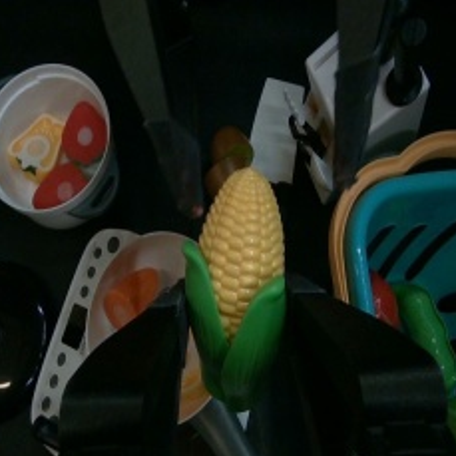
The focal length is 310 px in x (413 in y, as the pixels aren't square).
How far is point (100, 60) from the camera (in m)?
0.376
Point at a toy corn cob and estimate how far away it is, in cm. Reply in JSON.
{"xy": [233, 279], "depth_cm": 10.8}
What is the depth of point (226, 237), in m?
0.110
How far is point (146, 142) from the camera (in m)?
0.353
